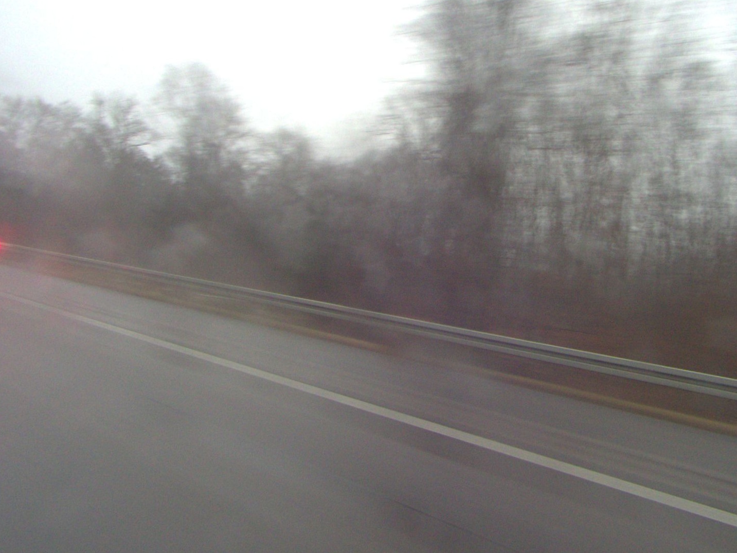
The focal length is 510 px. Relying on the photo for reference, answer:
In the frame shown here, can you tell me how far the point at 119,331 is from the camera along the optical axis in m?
9.26

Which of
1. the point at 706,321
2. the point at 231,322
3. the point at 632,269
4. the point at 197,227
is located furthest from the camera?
the point at 197,227

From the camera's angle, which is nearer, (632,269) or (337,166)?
(632,269)

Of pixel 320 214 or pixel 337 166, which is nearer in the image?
pixel 337 166

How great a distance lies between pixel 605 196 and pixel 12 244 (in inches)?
971

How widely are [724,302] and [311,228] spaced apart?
66.7ft

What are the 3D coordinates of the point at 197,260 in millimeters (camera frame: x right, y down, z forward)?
(-16333, -1513, 50827)

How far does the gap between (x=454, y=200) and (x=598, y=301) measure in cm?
896

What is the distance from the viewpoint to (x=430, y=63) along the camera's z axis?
120 cm

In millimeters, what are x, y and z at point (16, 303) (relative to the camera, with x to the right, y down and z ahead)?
(-6078, 448, 9473)

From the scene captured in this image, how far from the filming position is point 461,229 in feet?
80.0

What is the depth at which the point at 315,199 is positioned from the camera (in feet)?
96.5

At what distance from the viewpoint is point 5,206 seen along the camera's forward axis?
363 inches

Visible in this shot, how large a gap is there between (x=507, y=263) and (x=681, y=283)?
24.3 feet

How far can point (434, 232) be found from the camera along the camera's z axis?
25.4 metres

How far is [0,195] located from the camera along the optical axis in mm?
9142

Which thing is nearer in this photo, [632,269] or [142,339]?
[142,339]

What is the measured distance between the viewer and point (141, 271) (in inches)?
670

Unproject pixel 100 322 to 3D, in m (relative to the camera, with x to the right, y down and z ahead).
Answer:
(-4.91, 0.82, 9.89)

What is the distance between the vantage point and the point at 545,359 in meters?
8.98

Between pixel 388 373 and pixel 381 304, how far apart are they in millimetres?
17578

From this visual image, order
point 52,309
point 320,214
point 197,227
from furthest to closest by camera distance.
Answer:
point 197,227 > point 320,214 > point 52,309

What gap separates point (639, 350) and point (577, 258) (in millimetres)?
5849
